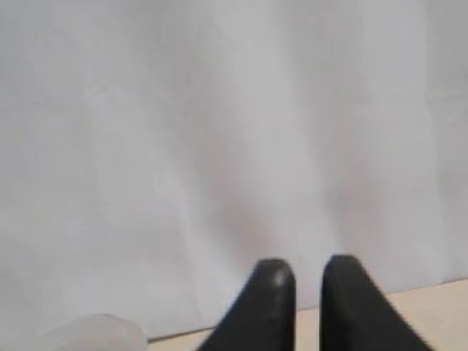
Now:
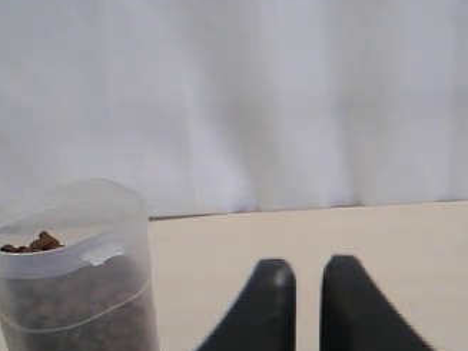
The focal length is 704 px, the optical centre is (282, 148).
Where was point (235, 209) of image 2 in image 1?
hidden
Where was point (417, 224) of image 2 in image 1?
[423, 309]
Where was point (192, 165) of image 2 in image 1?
[193, 279]
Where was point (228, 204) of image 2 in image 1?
hidden
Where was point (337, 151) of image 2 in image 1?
[334, 246]
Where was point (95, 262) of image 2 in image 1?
out of view
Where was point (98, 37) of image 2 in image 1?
[88, 168]
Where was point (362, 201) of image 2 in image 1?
hidden
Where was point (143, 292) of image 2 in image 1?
out of view
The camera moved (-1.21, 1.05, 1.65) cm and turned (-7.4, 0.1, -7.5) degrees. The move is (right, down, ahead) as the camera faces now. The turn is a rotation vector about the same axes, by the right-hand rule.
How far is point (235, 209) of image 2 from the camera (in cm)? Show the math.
In image 1: hidden, so can't triangulate
Depth by eye ~ 76.1 cm
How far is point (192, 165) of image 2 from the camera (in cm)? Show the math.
In image 1: (193, 279)
Lens distortion: small
Without the rotation = (193, 279) rotated by (7.4, -0.1, 7.5) degrees = (183, 174)
Disparity in x = 183 - 192 = -9 px, too small to triangulate
Depth by eye ~ 73.9 cm
